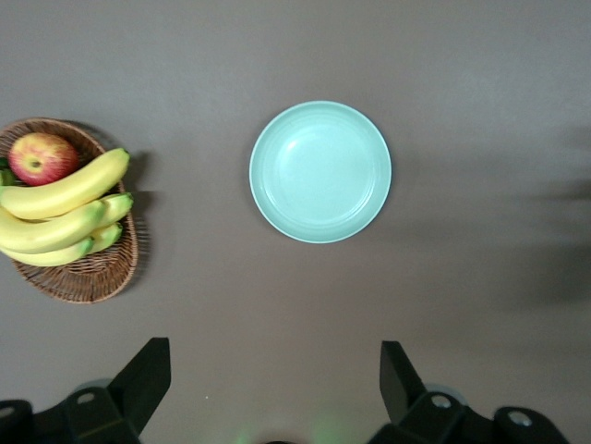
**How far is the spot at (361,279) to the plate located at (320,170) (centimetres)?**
around 18.4 centimetres

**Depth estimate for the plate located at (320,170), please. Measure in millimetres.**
around 519 millimetres

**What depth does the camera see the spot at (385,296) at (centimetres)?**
around 57.0 centimetres

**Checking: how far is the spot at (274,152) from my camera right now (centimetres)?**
around 51.1 centimetres

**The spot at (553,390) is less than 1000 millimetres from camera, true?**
yep

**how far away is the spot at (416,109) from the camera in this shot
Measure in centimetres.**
around 49.8 centimetres

